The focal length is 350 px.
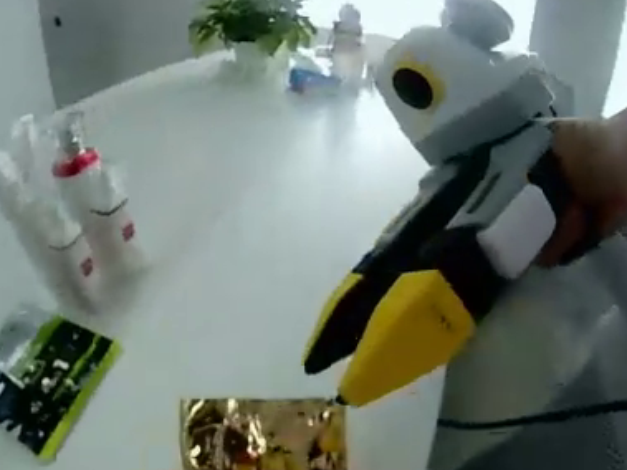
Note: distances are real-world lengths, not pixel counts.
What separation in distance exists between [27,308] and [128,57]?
293.6 centimetres

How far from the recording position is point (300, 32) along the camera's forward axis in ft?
3.225

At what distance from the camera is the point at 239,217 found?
1.310 ft

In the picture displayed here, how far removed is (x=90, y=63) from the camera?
2427 millimetres

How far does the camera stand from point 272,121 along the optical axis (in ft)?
2.215

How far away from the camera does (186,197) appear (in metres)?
0.431

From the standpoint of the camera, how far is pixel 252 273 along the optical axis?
0.327 metres

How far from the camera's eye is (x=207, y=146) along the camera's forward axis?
1.859 ft

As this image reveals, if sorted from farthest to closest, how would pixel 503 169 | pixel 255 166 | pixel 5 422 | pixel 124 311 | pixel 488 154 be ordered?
pixel 255 166
pixel 124 311
pixel 5 422
pixel 488 154
pixel 503 169

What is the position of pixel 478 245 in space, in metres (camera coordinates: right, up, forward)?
(0.053, -0.001, 0.104)

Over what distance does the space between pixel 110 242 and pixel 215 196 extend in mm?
179

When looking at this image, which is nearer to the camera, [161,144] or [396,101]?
[396,101]

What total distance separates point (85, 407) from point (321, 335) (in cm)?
20.3

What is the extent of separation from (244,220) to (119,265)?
0.150 meters

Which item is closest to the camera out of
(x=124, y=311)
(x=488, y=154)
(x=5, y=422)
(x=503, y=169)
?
(x=503, y=169)

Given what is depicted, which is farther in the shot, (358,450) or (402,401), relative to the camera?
(402,401)

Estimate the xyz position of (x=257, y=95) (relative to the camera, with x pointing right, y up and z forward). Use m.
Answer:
(-0.130, 0.366, 0.844)

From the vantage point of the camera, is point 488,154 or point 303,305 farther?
point 303,305

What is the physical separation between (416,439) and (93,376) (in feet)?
0.838

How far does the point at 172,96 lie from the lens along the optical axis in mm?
857

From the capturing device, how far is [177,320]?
276 millimetres

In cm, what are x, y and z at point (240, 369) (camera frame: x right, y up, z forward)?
(-5.4, -10.1, 24.5)

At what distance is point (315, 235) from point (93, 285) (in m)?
0.230
